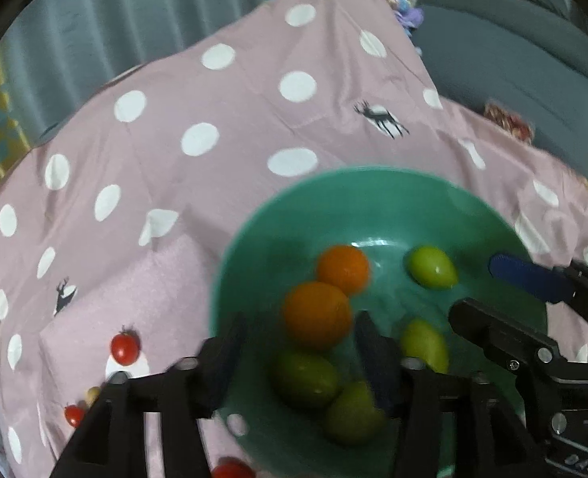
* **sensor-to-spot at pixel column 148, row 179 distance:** 35.4 cm.
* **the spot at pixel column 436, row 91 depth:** 41.7 cm.
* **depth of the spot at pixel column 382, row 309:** 18.5 cm.
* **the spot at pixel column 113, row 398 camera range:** 4.9 cm.
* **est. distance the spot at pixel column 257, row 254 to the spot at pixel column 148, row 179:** 30.8 cm.
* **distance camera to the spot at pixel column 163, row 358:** 17.6 cm.
